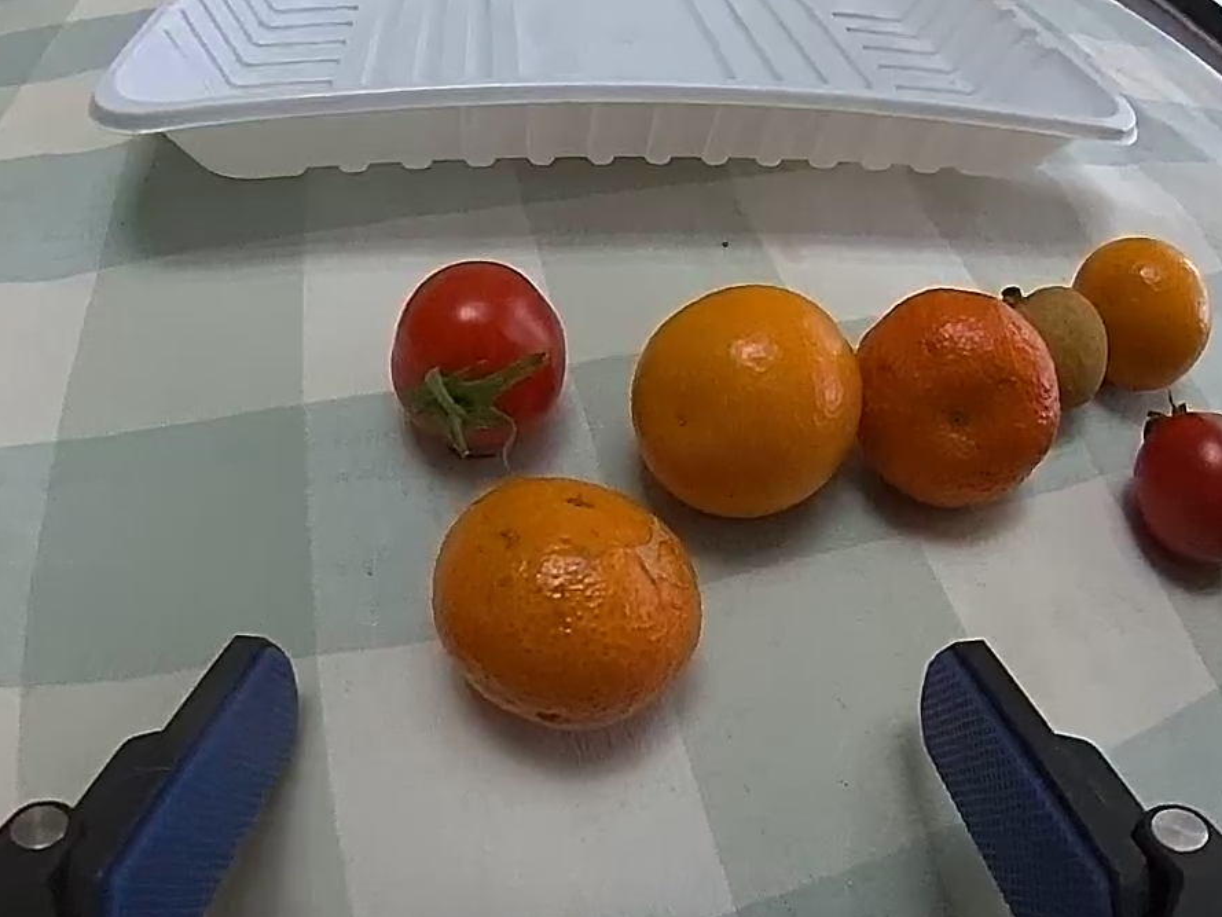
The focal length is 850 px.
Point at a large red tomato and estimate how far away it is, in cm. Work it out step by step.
Location: (477, 359)
Edge pixels: (405, 410), (545, 299)
Size in the image = √((545 − 405)² + (410 − 299)²) = 179 px
Physical size ≈ 3.2 cm
Depth = focal length × physical size ÷ size in the image = 850 × 3.2 ÷ 179 = 15.2 cm
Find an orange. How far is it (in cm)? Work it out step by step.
Location: (568, 606)
Edge pixels: (469, 506), (657, 695)
Size in the image = √((657 − 469)² + (695 − 506)²) = 267 px
Physical size ≈ 3.8 cm
Depth = focal length × physical size ÷ size in the image = 850 × 3.8 ÷ 267 = 12.1 cm
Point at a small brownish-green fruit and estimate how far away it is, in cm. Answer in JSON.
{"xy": [1064, 322], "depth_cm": 16.4}
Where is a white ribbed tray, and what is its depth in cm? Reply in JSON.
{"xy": [477, 24], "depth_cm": 27.4}
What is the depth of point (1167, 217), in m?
0.24
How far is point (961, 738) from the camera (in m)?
0.10
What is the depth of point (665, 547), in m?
0.12
